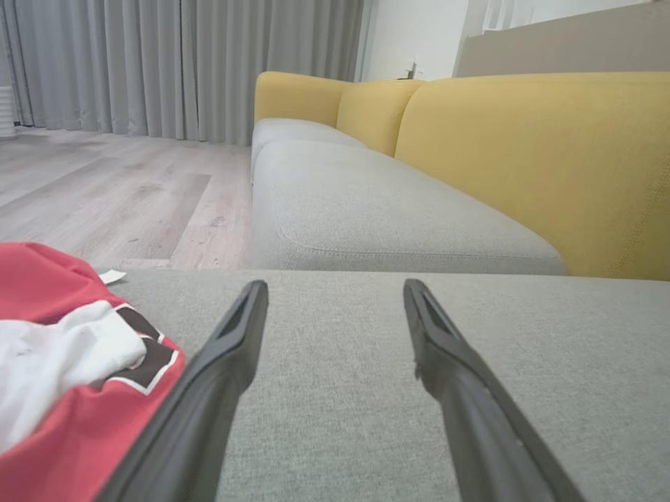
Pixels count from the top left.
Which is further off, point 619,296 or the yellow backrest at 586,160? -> My answer is the yellow backrest at 586,160.
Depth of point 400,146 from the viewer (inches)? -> 60.0 inches or so.
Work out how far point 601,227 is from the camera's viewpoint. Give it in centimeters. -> I'd estimate 62.2 centimeters.
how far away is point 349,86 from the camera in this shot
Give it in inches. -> I'd say 100.0 inches.
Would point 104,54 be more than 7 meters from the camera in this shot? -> Nope
